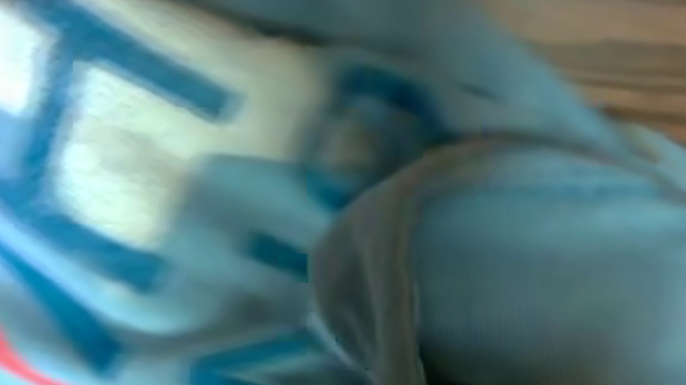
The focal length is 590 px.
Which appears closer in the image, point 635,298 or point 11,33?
point 11,33

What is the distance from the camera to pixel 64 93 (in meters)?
0.108

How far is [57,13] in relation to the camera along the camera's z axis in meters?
0.105

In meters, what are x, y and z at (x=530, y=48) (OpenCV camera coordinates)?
(0.046, -0.035, 0.140)

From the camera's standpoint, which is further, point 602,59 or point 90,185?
point 602,59

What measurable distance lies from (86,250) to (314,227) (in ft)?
0.137

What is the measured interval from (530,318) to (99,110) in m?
0.098

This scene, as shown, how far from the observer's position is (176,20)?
0.347ft

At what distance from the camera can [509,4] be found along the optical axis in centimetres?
13.8

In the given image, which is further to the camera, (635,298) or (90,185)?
(635,298)

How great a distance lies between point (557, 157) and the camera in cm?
13.2

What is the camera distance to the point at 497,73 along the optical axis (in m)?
0.137

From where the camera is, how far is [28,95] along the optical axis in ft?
0.357

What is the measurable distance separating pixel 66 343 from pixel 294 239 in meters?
0.050

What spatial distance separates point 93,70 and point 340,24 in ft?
0.165

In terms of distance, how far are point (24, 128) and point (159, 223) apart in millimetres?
28

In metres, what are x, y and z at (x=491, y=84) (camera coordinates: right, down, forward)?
(0.035, -0.025, 0.136)

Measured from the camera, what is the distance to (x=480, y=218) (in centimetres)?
12.9

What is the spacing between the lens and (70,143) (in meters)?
0.110

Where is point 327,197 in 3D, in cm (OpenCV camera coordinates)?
(-0.3, 0.1, 11.5)

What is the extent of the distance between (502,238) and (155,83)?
77mm
